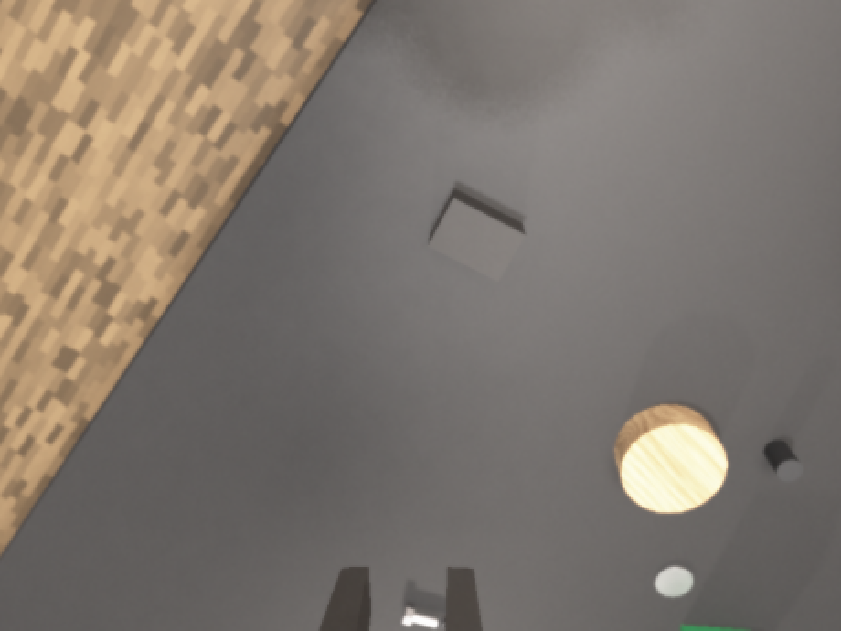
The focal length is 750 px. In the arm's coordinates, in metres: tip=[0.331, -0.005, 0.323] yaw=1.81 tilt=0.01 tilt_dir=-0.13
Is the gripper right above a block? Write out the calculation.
Block: pixel (476, 235)
Going straight down, the gripper lands at: (446, 219)
Error right in the image ≈ 0.014 m
Error up in the image ≈ -0.007 m
Image right, in the arm's axes = (cos(yaw), sin(yaw)) = (cos(1.81), sin(1.81)) = (-0.237, 0.972)
Image up, in the arm's axes = (-sin(yaw), cos(yaw)) = (-0.972, -0.237)
Move = error right · image right + error up · image up = 0.014 · (-0.237, 0.972) + (-0.007) · (-0.972, -0.237) = (0.003, 0.015) m
New position = tip + move = (0.331, -0.005) + (0.003, 0.015) = (0.334, 0.010) m
Distance to move = √(0.003² + 0.015²) = 0.015 m
Lined up (within 0.02 m)? 0.015 < 0.02, so yes
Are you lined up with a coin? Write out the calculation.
Coin: pixel (673, 580)
Going straight down, the gripper lands at: (446, 219)
Error right in the image ≈ 0.130 m
Error up in the image ≈ -0.225 m
Image right, in the arm's axes = (cos(yaw), sin(yaw)) = (cos(1.81), sin(1.81)) = (-0.237, 0.972)
Image up, in the arm's axes = (-sin(yaw), cos(yaw)) = (-0.972, -0.237)
Move = error right · image right + error up · image up = 0.130 · (-0.237, 0.972) + (-0.225) · (-0.972, -0.237) = (0.188, 0.180) m
New position = tip + move = (0.331, -0.005) + (0.188, 0.180) = (0.519, 0.175) m
Distance to move = √(0.188² + 0.180²) = 0.260 m
Lined up (within 0.02 m)? 0.260 ≥ 0.02, so no
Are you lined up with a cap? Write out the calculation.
Cap: pixel (783, 461)
Going straight down, the gripper lands at: (446, 219)
Error right in the image ≈ 0.173 m
Error up in the image ≈ -0.131 m
Image right, in the arm's axes = (cos(yaw), sin(yaw)) = (cos(1.81), sin(1.81)) = (-0.237, 0.972)
Image up, in the arm's axes = (-sin(yaw), cos(yaw)) = (-0.972, -0.237)
Move = error right · image right + error up · image up = 0.173 · (-0.237, 0.972) + (-0.131) · (-0.972, -0.237) = (0.086, 0.199) m
New position = tip + move = (0.331, -0.005) + (0.086, 0.199) = (0.417, 0.194) m
Distance to move = √(0.086² + 0.199²) = 0.217 m
Lined up (within 0.02 m)? 0.217 ≥ 0.02, so no
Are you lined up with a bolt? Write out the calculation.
Bolt: pixel (421, 619)
Going straight down, the gripper lands at: (446, 219)
Error right in the image ≈ -0.019 m
Error up in the image ≈ -0.252 m
Image right, in the arm's axes = (cos(yaw), sin(yaw)) = (cos(1.81), sin(1.81)) = (-0.237, 0.972)
Image up, in the arm's axes = (-sin(yaw), cos(yaw)) = (-0.972, -0.237)
Move = error right · image right + error up · image up = -0.019 · (-0.237, 0.972) + (-0.252) · (-0.972, -0.237) = (0.249, 0.041) m
New position = tip + move = (0.331, -0.005) + (0.249, 0.041) = (0.580, 0.036) m
Distance to move = √(0.249² + 0.041²) = 0.252 m
Lined up (within 0.02 m)? 0.252 ≥ 0.02, so no
